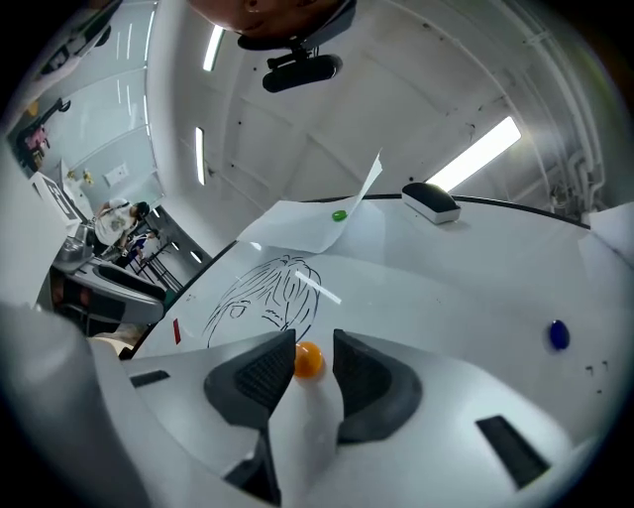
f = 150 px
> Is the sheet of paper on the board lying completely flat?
No, its edge is curling up away from the board.
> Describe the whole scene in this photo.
A gripper with two dark jaws is up against a whiteboard in a bright white room, seen through a wide fisheye lens. The board has a black line drawing of a face with long hair, along with a sheet of paper and a few small coloured items. To the left, the room stretches away with people and equipment in the background.
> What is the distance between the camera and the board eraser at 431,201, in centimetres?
19.7
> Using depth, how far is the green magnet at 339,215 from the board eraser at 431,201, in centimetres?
16.5
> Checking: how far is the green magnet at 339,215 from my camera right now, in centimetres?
28.5
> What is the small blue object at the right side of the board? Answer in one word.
Magnet
